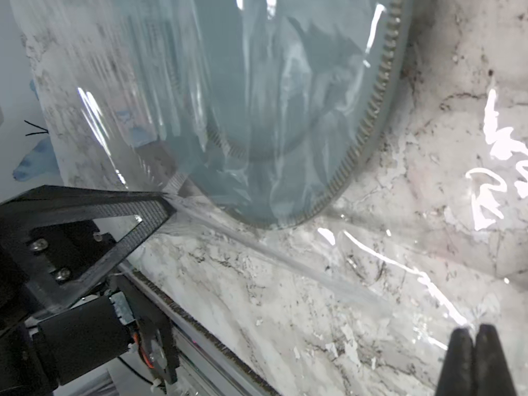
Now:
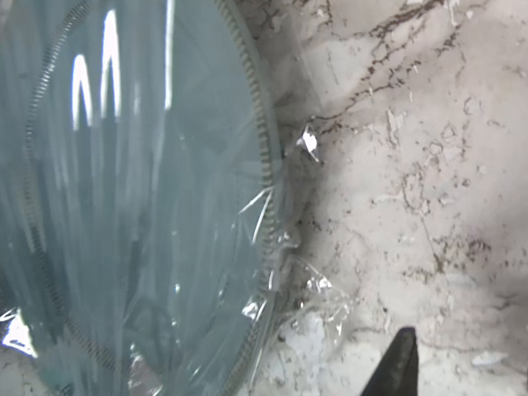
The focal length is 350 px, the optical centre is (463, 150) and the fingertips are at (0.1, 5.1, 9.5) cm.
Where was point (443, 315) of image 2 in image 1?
out of view
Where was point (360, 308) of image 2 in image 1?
[458, 69]
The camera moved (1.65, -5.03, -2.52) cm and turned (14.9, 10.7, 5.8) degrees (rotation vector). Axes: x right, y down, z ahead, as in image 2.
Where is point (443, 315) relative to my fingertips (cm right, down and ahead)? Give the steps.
In image 1: out of view, so can't triangulate
Estimated depth ~ 12.2 cm
Right of the camera ~ -0.7 cm
Down from the camera ~ 5.4 cm
Offset = (right, down, depth) - fingertips = (-0.7, 5.4, 12.2) - (0.1, 5.1, 9.5) = (-0.8, 0.3, 2.7) cm
Between the fingers? no
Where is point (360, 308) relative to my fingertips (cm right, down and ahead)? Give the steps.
In image 1: (458, 69)
Lens distortion: small, but non-square pixels can throw off triangulation
Estimated depth ~ 13.5 cm
Right of the camera ~ -4.0 cm
Down from the camera ~ 5.7 cm
Offset = (right, down, depth) - fingertips = (-4.0, 5.7, 13.5) - (0.1, 5.1, 9.5) = (-4.1, 0.6, 4.0) cm
Between the fingers? no
